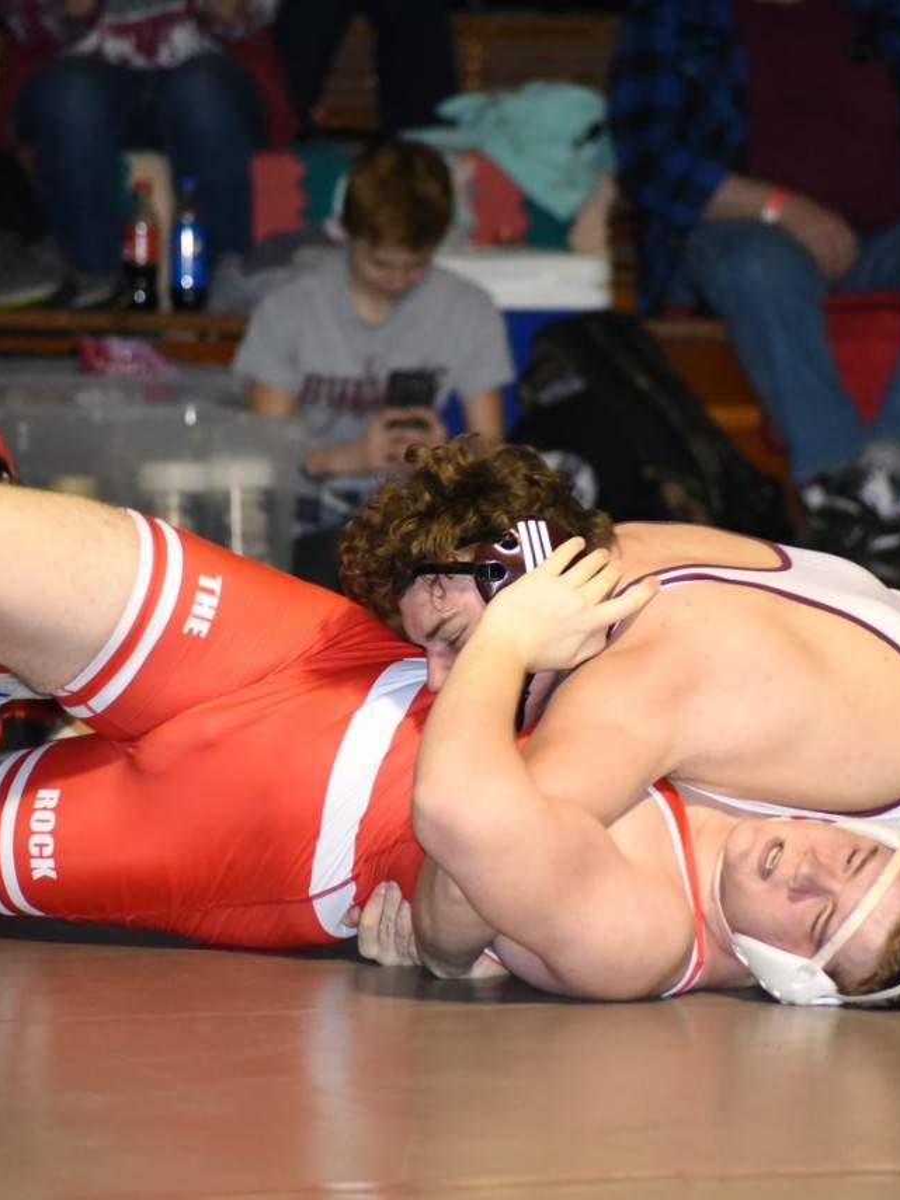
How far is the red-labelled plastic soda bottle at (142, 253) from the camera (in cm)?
1381.2
